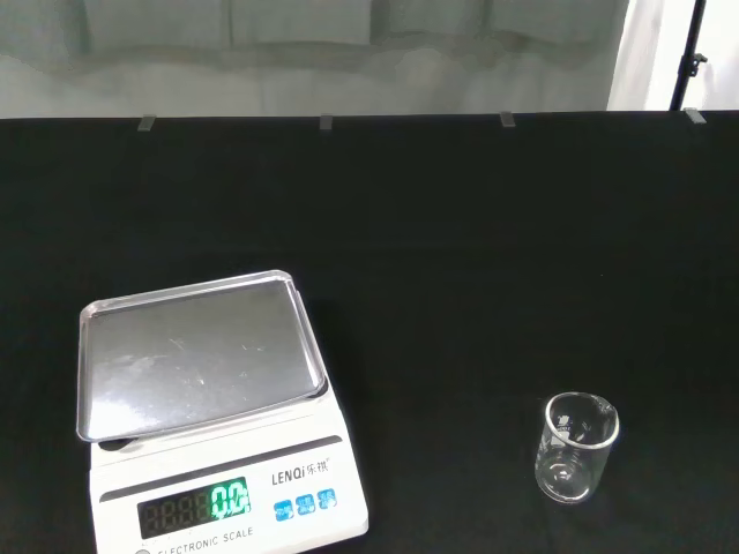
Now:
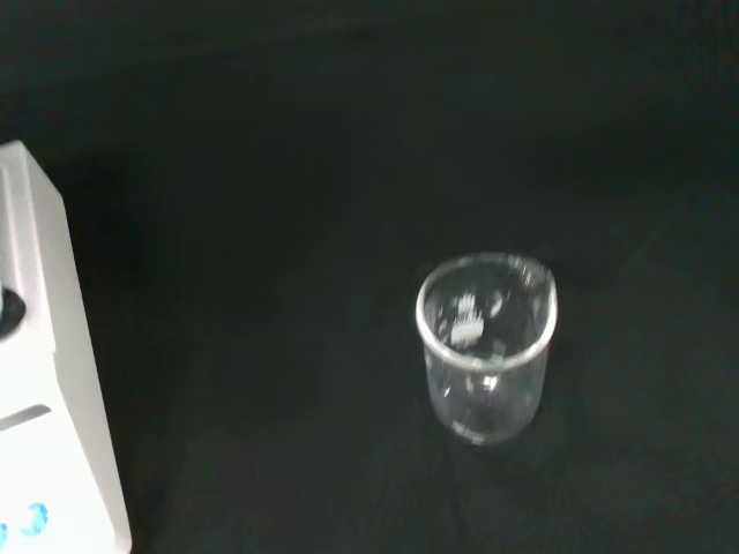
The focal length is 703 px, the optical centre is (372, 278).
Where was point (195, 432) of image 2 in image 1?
[395, 473]
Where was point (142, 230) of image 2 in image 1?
[351, 353]
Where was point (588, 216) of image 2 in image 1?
[624, 387]
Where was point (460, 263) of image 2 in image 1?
[566, 396]
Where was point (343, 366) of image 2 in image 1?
[480, 450]
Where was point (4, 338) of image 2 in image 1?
[317, 398]
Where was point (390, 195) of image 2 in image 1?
[504, 356]
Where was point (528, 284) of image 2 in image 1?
[602, 411]
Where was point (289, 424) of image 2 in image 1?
[450, 476]
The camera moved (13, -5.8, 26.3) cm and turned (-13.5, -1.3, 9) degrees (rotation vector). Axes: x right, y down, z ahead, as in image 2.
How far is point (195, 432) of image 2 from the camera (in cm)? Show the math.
Same point in image 1: (395, 473)
Lens distortion: small
Without the rotation = (395, 473) rotated by (13.5, 1.3, -9) degrees = (426, 296)
Shift in x = 426 - 195 = 231 px
Pixels from centre = 426 - 372 = 54 px
Depth = (focal length * move right - pixels from centre * move ahead) / shift = (703 * 13 - 54 * 26.3) / 231 = (9139 - 1420.2) / 231 = 7718.8 / 231 = 33.4 cm
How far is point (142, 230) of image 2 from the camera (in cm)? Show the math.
Same point in image 1: (351, 353)
Lens distortion: small
Without the rotation = (351, 353) rotated by (13.5, 1.3, -9) degrees = (366, 188)
Shift in x = 366 - 142 = 224 px
Pixels from centre = 366 - 372 = -6 px
Depth = (focal length * move right - pixels from centre * move ahead) / shift = (703 * 13 - (-6) * 26.3) / 224 = (9139 - (-157.8)) / 224 = 9296.8 / 224 = 41.5 cm
